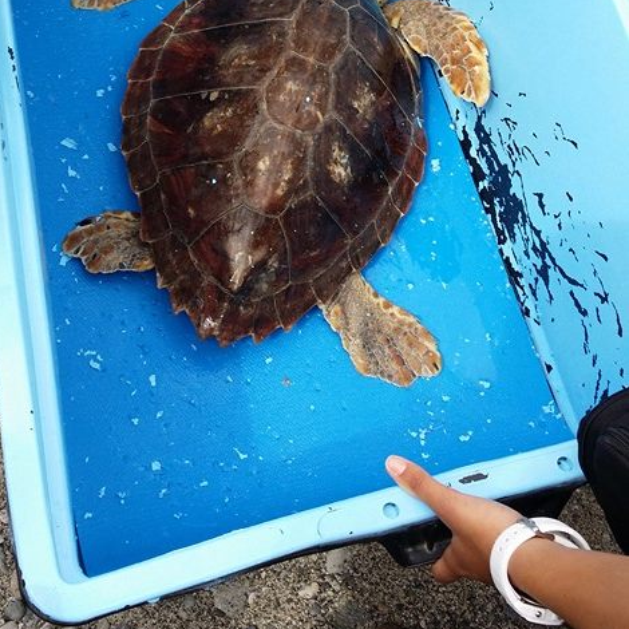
What would you say the width of the white beaded bracelet is? No need to be exact.
Answer: around 64 mm
At what distance from the camera does the sea turtle appear? No need to be exact.
Answer: around 990 mm
